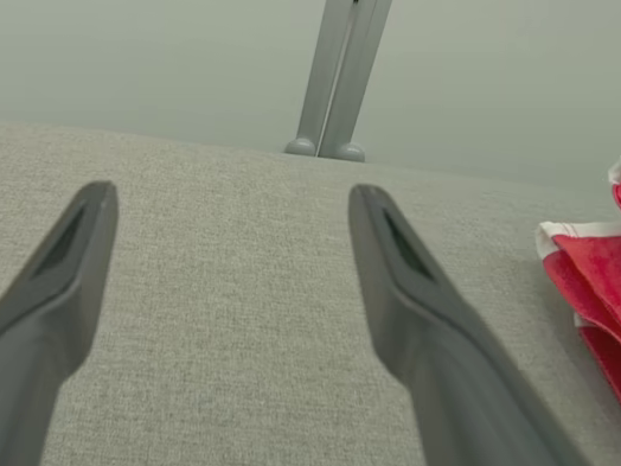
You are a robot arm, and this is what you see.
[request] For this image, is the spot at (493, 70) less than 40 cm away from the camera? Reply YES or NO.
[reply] NO
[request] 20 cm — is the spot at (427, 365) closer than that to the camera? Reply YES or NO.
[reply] YES
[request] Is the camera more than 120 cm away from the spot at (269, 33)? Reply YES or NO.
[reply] NO
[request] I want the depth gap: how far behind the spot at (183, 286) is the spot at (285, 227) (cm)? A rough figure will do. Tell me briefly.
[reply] The spot at (285, 227) is farther by 6 cm.
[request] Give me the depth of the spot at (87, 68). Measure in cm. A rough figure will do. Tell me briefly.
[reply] Maybe 67 cm.
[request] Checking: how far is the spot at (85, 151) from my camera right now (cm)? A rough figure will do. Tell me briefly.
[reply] The depth is 39 cm.
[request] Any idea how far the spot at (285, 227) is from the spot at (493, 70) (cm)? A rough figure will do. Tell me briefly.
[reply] Around 50 cm, point to point.
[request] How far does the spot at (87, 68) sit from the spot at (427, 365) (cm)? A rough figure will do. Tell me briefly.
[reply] Looks like 70 cm.
